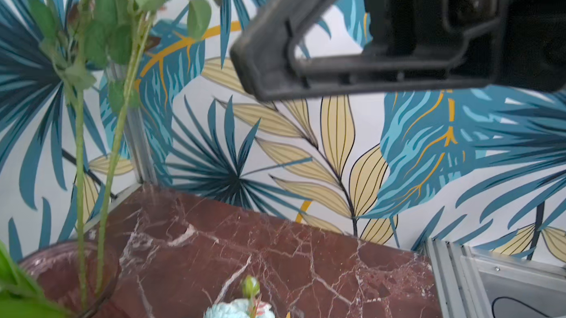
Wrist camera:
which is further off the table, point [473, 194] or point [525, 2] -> It's point [525, 2].
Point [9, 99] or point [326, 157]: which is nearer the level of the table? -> Point [326, 157] is lower.
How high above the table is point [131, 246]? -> Its height is 0.0 inches.
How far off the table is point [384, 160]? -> Its height is 6.5 inches.
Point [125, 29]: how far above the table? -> Its height is 15.4 inches.
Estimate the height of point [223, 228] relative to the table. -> It's 0.0 inches up.
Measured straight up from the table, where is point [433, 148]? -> It's 8.2 inches up.
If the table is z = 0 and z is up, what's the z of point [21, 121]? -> Its height is 8.6 inches.
